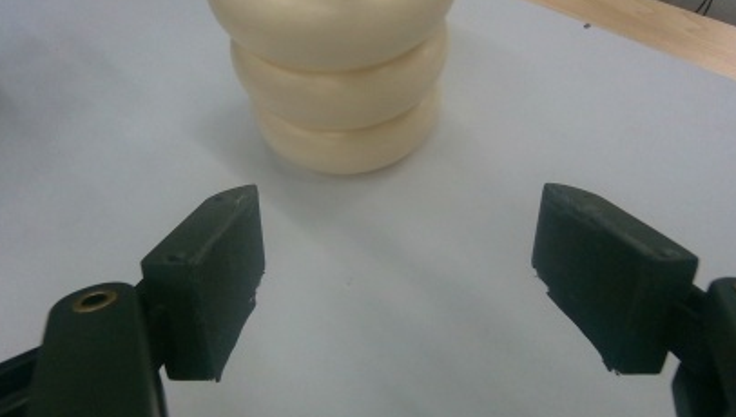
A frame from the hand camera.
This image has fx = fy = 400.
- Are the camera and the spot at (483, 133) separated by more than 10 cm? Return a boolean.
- True
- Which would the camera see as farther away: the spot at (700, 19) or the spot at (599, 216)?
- The spot at (700, 19)
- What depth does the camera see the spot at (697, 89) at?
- 24.5 cm
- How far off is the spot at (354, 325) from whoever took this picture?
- 17.0 cm
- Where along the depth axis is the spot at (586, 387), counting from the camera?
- 15.5 cm
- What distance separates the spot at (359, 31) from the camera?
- 13.8 cm
